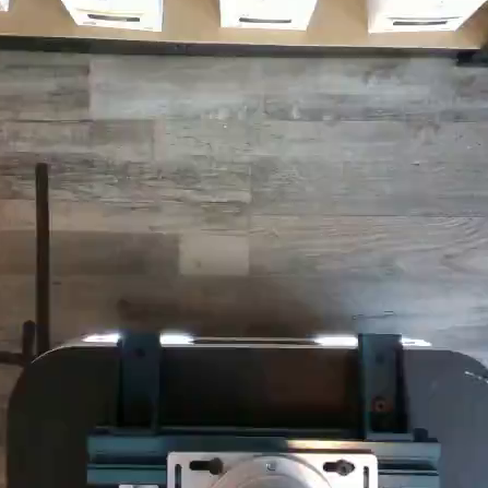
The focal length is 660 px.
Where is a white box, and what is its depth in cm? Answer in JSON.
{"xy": [405, 2], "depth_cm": 80.9}
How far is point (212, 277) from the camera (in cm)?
99.2
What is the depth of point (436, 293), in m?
0.986
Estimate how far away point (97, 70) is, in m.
1.002
